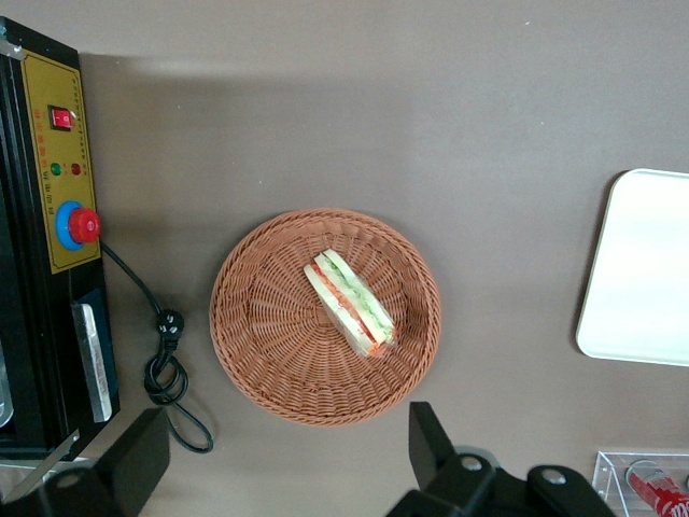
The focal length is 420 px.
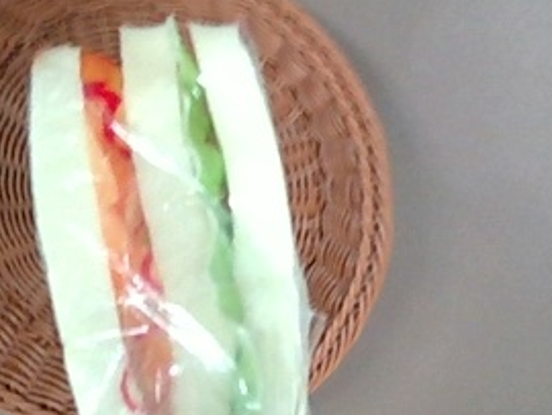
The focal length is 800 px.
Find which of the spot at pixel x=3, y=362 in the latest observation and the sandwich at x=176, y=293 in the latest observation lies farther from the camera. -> spot at pixel x=3, y=362 in the latest observation
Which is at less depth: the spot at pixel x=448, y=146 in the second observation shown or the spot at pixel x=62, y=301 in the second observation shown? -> spot at pixel x=62, y=301 in the second observation shown
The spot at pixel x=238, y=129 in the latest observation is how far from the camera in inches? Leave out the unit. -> 5.3
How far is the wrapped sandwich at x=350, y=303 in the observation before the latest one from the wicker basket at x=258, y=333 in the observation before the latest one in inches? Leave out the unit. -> 6.5
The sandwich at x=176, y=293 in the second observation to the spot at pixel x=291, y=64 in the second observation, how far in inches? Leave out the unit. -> 12.5
